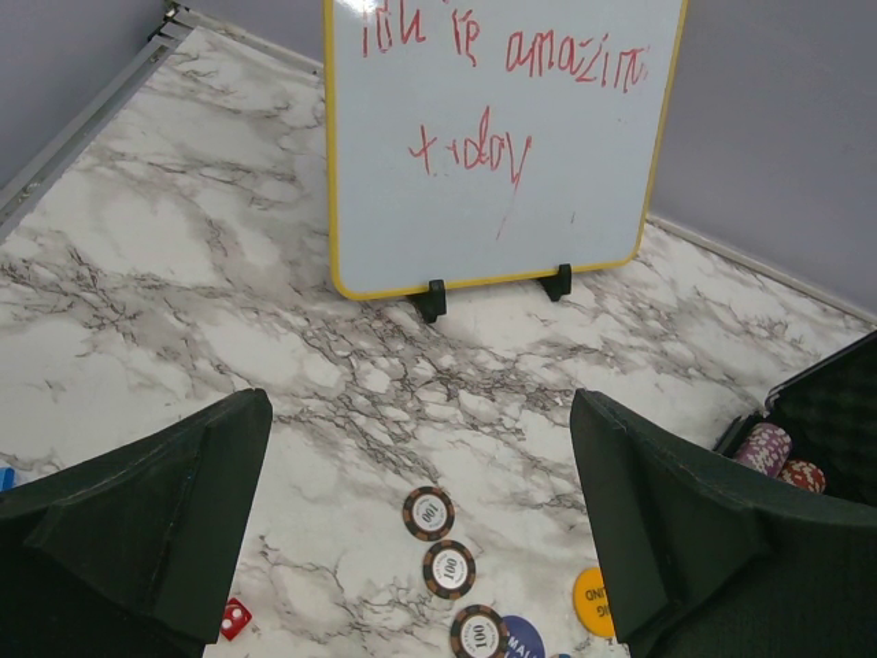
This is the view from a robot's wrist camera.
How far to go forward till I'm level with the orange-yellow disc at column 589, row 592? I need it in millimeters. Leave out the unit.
31
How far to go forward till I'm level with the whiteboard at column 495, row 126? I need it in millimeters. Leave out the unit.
342
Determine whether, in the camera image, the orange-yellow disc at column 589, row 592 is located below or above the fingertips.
Below.
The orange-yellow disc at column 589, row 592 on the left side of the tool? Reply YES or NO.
NO.
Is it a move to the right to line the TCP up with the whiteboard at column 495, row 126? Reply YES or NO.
YES.
